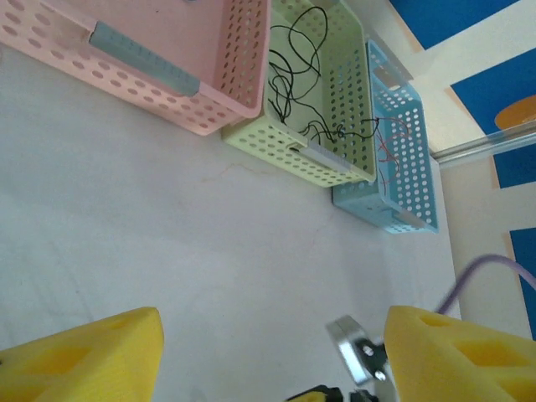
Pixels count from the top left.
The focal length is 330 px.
**Question:** So, the blue basket at (362,198) or the pale green basket at (328,163), which would you say is farther from the gripper's fingertips? Format: JSON
**Answer:** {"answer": "blue basket"}

**Question:** left or right: which way does the pale green basket at (328,163) go to reach the pink basket at (213,41)? Format: JSON
**Answer:** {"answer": "left"}

**Question:** Image-space vertical direction needed to move the pale green basket at (328,163) onto the pink basket at (213,41): up or down? Format: JSON
**Answer:** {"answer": "up"}

